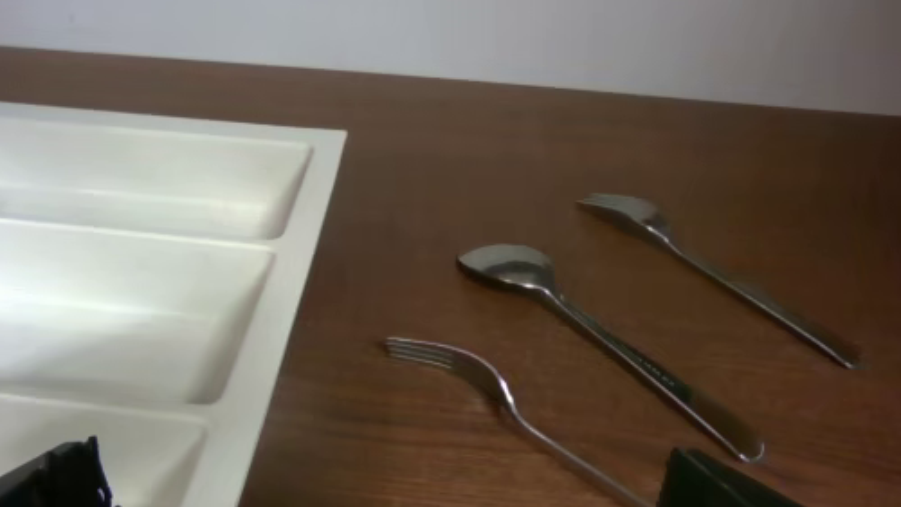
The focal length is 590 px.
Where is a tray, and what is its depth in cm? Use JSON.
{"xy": [60, 258], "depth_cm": 31.0}
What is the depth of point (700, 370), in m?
0.309
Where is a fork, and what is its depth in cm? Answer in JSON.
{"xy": [631, 213], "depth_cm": 39.9}
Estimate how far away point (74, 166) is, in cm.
38.9
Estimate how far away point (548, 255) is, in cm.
37.8
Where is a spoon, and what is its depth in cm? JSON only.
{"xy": [509, 267], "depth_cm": 35.1}
